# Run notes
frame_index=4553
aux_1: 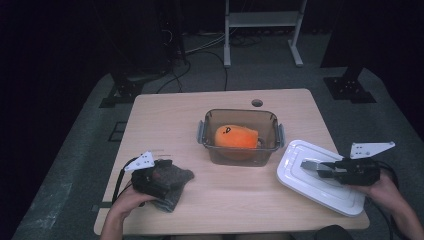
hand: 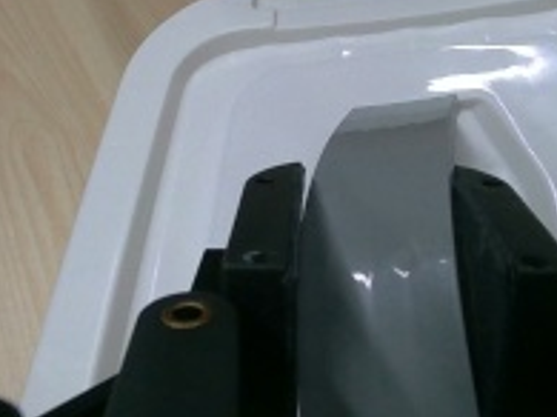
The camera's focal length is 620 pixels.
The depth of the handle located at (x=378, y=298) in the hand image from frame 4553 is eight centimetres.
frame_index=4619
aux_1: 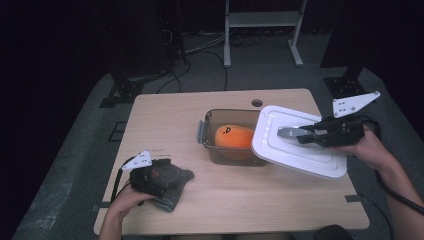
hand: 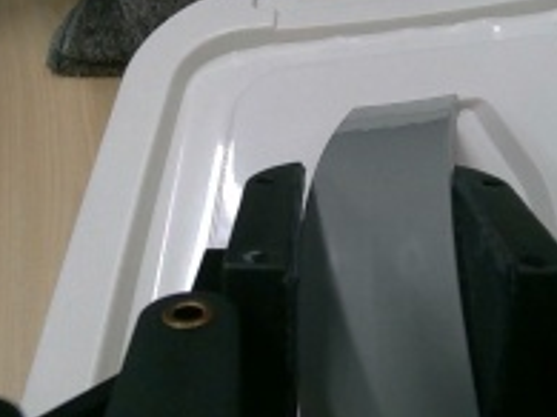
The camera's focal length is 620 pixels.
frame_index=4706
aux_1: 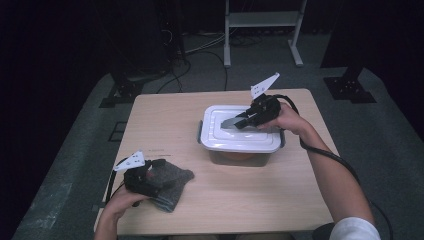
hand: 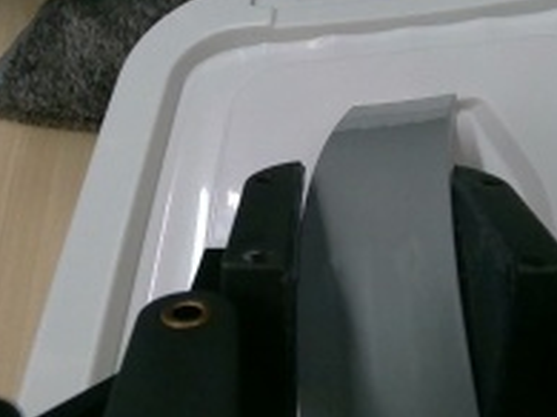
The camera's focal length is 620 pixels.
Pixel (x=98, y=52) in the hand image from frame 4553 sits twenty-nine centimetres from the camera.
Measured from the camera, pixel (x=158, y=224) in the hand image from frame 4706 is fifteen centimetres away.
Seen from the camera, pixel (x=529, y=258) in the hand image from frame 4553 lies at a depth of seven centimetres.
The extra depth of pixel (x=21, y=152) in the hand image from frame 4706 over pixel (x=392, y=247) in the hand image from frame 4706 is twenty-seven centimetres.
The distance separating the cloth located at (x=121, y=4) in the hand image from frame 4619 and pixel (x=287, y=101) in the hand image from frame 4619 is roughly thirty-four centimetres.
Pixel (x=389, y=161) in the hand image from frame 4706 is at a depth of nine centimetres.
